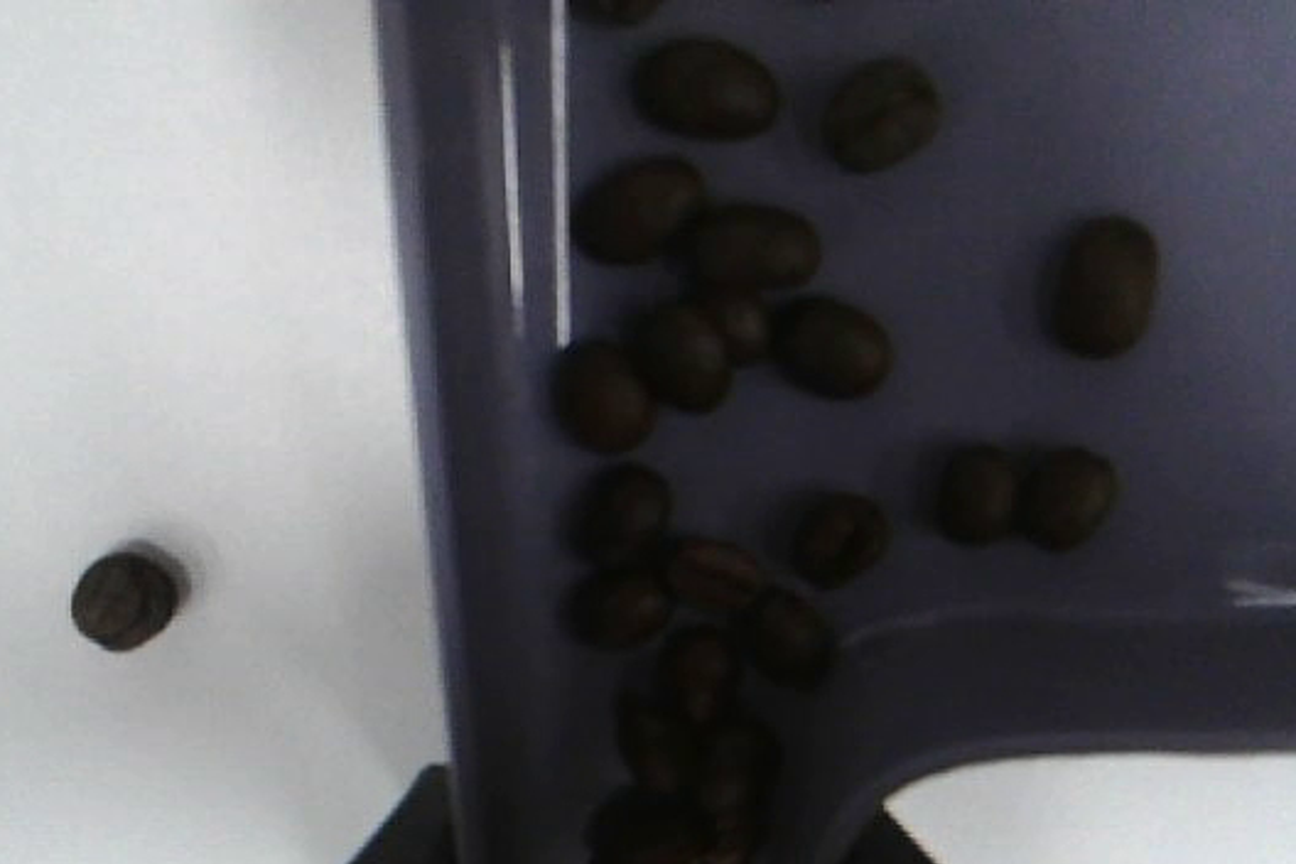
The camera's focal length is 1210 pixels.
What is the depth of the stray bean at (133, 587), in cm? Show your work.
Physical span ≈ 1.1 cm
Edges: (94, 641), (161, 551)
Span in pixels = sqrt((161 - 94)^2 + (641 - 551)^2) = 112 px
Distance from the camera = focal length * physical span / span in pixels = 1210 * 1.1 / 112 = 11.9 cm
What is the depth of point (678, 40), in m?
0.104
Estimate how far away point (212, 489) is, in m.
0.122
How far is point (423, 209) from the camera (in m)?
0.104
